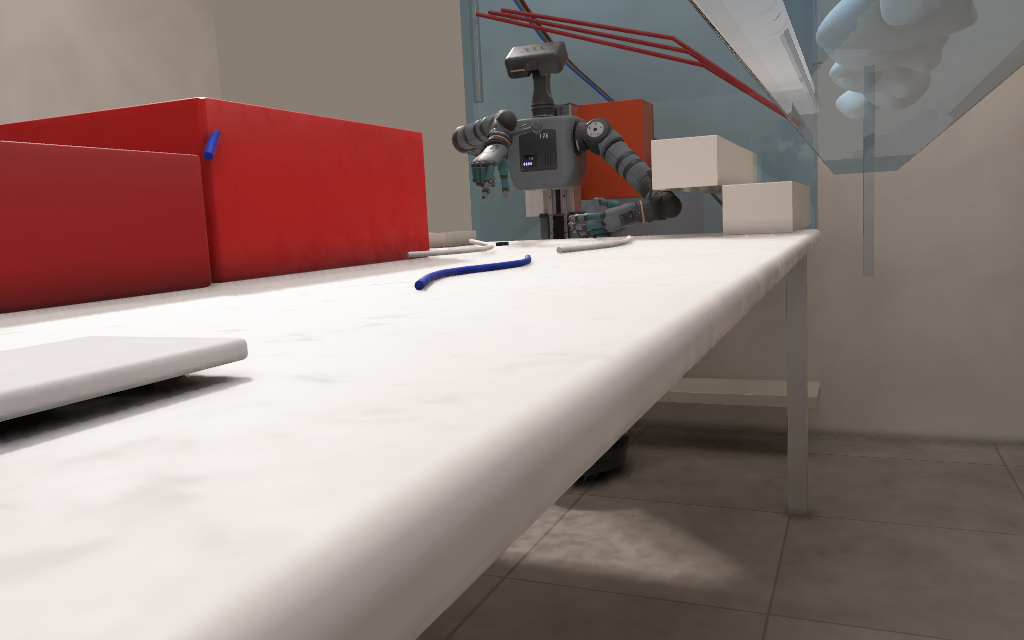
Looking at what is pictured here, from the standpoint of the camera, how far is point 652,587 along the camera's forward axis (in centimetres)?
183.3

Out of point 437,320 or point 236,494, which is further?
point 437,320

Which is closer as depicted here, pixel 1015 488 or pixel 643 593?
pixel 643 593

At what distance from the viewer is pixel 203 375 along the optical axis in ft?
1.206

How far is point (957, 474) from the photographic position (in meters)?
2.482

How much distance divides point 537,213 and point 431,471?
271.8 cm

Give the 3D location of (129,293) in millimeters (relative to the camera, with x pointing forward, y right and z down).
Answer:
(881, -417, -29)

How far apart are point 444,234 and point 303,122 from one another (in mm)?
932

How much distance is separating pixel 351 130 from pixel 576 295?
0.805 m

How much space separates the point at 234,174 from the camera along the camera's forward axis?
42.73 inches

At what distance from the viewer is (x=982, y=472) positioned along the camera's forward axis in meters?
2.488

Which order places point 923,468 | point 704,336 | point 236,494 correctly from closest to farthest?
point 236,494 < point 704,336 < point 923,468

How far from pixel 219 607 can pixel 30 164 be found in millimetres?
783

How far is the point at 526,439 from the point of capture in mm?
252

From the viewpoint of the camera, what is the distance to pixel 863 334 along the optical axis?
2.886 m

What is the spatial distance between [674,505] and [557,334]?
6.625 ft

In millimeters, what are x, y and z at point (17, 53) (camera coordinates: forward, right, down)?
(3156, -1932, -1041)

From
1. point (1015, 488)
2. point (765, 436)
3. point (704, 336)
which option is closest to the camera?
point (704, 336)

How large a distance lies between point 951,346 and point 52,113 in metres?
3.550

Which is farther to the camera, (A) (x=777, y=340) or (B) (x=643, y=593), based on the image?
(A) (x=777, y=340)

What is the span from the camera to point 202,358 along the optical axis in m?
0.336

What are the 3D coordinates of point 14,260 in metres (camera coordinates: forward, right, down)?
(0.761, -0.469, -0.056)

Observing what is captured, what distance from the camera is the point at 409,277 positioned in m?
0.990
